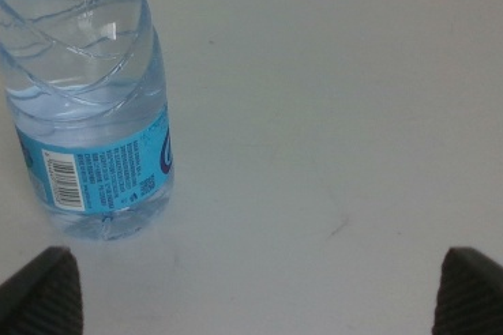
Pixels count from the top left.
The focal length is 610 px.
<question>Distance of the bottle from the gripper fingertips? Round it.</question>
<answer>The fingertips are 5 inches from the bottle.</answer>
